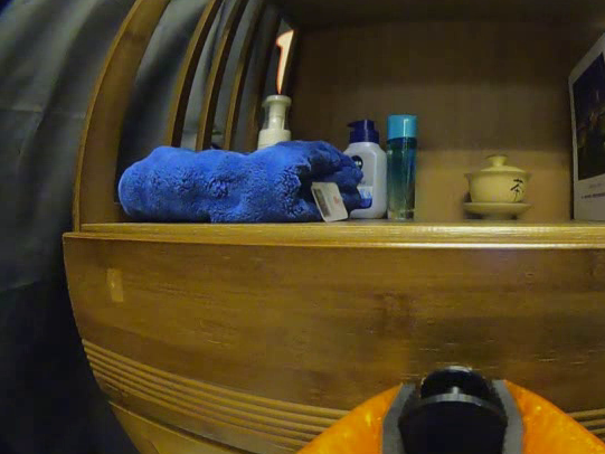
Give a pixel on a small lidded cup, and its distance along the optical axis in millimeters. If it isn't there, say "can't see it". (497, 186), 378 millimetres
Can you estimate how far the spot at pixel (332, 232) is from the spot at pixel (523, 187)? 322 millimetres
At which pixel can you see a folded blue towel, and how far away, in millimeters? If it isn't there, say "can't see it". (233, 183), 244 millimetres
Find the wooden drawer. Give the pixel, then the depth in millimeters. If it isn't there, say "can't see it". (457, 319), 142 millimetres
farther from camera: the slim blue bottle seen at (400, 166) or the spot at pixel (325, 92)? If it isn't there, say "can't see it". The spot at pixel (325, 92)
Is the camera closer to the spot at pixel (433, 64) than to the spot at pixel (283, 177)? No
